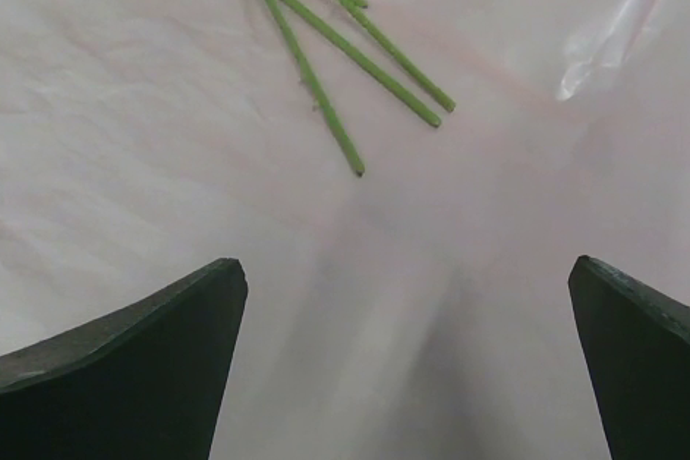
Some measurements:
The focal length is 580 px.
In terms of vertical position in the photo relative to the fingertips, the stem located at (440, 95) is further up.
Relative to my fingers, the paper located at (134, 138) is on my left.
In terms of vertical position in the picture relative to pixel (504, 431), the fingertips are further up.
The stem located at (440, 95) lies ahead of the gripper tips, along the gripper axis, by 6 inches.
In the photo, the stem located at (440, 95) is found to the right of the gripper.
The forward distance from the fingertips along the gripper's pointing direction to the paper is 4 inches.
